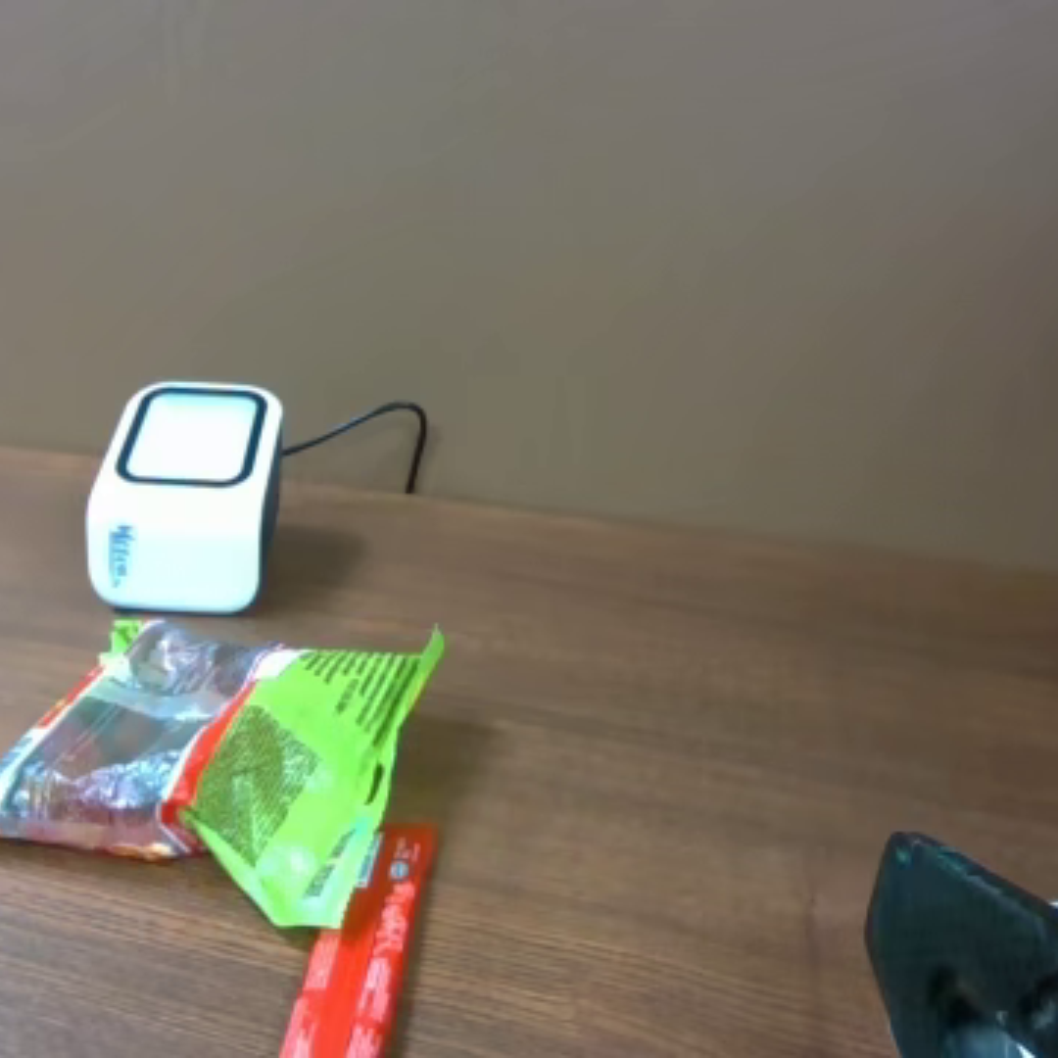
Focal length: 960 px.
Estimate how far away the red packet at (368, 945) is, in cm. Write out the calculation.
True span ≈ 2.8 cm
Edges: (324, 932), (405, 957)
Apparent span = √((405 − 324)² + (957 − 932)²) = 85 px
Distance = focal length × true span ÷ apparent span = 960 × 2.8 ÷ 85 = 31.6 cm
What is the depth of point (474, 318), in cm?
58.4
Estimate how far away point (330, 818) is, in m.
0.33
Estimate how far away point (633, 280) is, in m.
0.55
